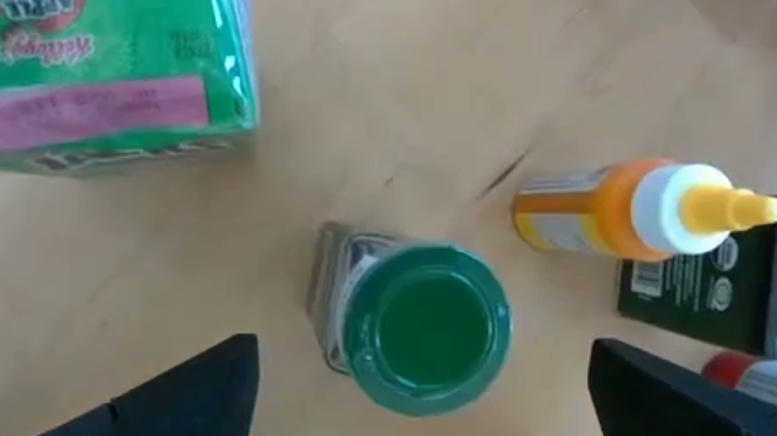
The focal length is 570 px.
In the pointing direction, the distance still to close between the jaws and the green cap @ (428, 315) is 2.7 cm.
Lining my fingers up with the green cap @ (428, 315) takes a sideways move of 0.4 cm right.
